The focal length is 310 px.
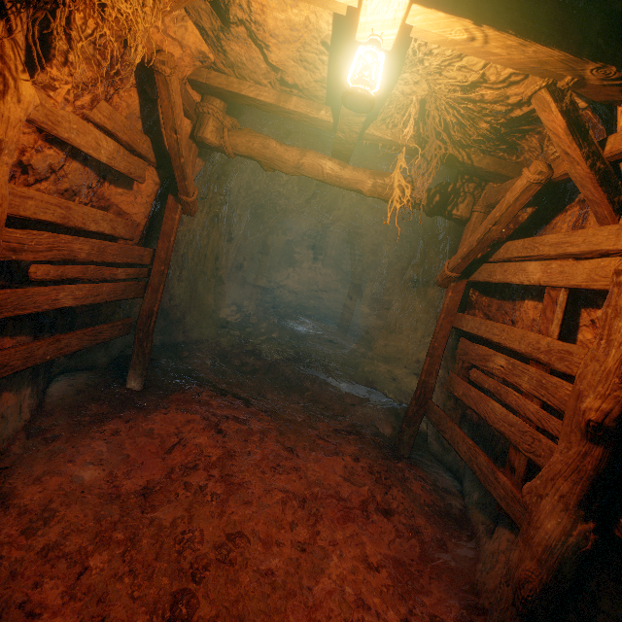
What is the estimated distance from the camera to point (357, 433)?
4.96 meters

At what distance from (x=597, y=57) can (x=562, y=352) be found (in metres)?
2.06

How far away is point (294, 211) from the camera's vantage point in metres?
11.6

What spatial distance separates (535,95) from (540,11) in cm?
72

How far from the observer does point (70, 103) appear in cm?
251

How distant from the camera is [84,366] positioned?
4684mm

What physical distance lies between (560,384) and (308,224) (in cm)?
1285

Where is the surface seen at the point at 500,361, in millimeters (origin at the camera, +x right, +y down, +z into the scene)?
(2019, 535, 3322)

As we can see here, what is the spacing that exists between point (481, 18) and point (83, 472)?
184 inches

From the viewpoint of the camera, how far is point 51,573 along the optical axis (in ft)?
6.63

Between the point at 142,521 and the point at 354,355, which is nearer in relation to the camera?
the point at 142,521

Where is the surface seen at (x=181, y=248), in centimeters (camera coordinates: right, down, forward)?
(-266, -129, 639)

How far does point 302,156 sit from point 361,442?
420 centimetres

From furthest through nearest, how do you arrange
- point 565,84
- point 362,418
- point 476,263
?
point 362,418 > point 476,263 > point 565,84

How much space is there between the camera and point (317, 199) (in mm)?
9508

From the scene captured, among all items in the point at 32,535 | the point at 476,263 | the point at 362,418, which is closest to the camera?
the point at 32,535

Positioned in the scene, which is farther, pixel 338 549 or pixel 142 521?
pixel 338 549

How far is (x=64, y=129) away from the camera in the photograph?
2549mm

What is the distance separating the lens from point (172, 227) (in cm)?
438

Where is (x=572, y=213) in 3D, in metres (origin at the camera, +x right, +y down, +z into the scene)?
(2.69, -1.00, 3.19)

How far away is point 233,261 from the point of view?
37.5 ft

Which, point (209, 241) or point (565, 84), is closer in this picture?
point (565, 84)

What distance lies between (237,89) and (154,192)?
172 centimetres
